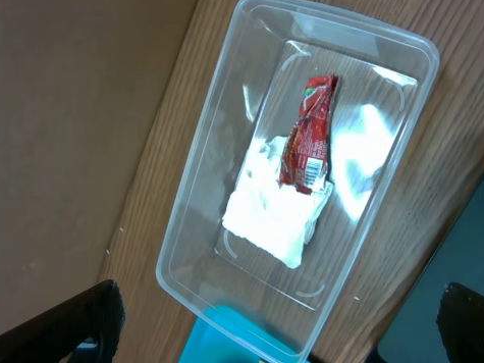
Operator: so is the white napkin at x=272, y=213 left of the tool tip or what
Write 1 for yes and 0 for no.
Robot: 1
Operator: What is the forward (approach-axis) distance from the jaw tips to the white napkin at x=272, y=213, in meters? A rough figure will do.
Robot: ~0.28 meters
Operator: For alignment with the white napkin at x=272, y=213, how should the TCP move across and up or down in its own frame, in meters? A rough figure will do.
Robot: left: 0.01 meters / down: 0.14 meters
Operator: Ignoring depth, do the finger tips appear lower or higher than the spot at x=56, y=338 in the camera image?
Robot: higher
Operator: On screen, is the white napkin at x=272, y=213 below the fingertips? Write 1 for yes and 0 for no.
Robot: 0
